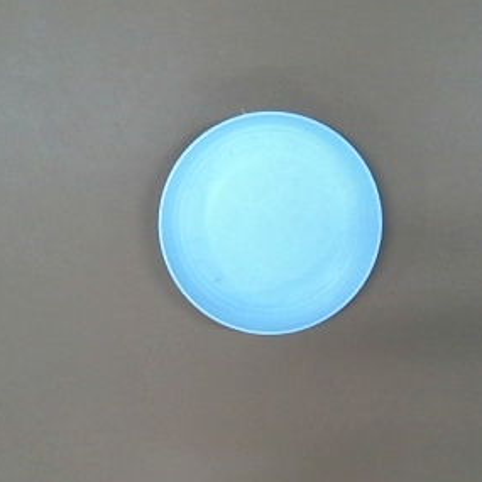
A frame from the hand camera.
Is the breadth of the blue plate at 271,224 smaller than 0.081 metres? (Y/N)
N
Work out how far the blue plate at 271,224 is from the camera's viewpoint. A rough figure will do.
That's 60 centimetres.
